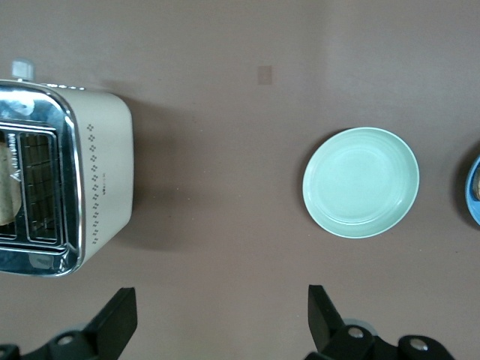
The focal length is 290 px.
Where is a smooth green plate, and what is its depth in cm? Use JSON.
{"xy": [362, 175], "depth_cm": 51.0}
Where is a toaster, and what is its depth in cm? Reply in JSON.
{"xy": [67, 135], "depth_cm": 33.2}
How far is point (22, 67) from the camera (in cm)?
36.7
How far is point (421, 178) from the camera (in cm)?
51.5
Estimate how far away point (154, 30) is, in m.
0.467
